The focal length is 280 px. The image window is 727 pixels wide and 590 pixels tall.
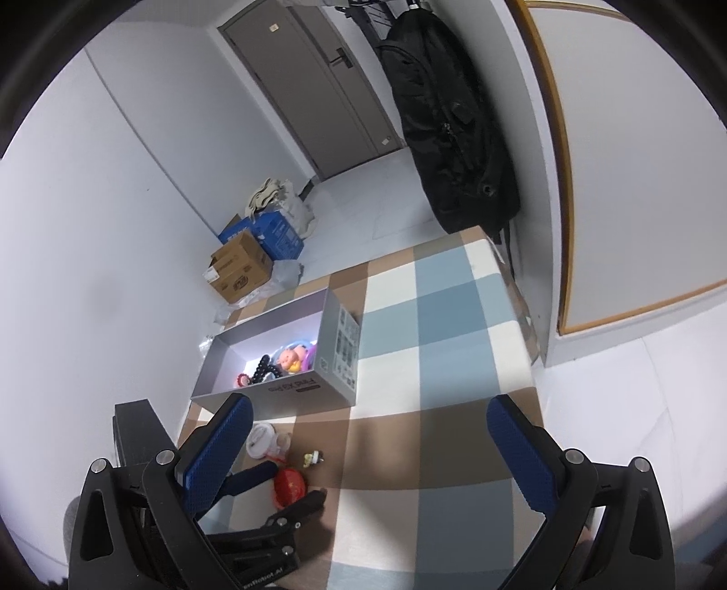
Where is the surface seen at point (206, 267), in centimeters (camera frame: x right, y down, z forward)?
(-81.3, -23.2, 119.2)

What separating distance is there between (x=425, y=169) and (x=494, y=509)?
1.544 feet

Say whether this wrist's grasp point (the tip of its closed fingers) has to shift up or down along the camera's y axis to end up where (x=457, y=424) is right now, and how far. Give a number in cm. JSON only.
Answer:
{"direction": "down", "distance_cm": 4.2}

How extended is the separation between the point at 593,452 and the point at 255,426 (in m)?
0.611

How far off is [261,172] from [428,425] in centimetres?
208.4

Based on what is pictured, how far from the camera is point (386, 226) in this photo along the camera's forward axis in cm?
129.9

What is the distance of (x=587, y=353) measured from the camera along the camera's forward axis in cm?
50.6

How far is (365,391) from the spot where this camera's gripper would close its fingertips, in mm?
115

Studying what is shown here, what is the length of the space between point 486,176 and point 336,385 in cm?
37.2

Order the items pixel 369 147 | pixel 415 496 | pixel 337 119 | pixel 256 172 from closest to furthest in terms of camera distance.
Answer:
pixel 415 496 < pixel 256 172 < pixel 337 119 < pixel 369 147

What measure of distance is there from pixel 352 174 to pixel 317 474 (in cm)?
234.9

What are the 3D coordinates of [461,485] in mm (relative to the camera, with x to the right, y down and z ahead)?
(59, 112, 152)

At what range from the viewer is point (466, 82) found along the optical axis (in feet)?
0.941

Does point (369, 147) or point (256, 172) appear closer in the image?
point (256, 172)

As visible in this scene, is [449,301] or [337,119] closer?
[449,301]

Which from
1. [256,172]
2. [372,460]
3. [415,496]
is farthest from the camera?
[256,172]

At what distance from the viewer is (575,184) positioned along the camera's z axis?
24.6cm

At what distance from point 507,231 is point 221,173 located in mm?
1611

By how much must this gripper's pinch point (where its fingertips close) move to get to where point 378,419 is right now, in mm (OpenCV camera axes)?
(4, 48, 87)

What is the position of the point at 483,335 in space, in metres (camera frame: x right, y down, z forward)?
(0.093, 0.017, 0.219)

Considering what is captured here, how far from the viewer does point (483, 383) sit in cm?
19.3

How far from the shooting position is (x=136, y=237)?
2.751 feet

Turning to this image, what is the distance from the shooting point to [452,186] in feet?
1.368

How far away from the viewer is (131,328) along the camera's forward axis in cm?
78.3

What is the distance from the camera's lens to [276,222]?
135.6 centimetres

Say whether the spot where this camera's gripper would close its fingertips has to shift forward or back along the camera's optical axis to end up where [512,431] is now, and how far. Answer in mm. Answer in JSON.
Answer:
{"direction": "back", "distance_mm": 49}

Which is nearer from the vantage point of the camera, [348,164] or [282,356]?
[282,356]
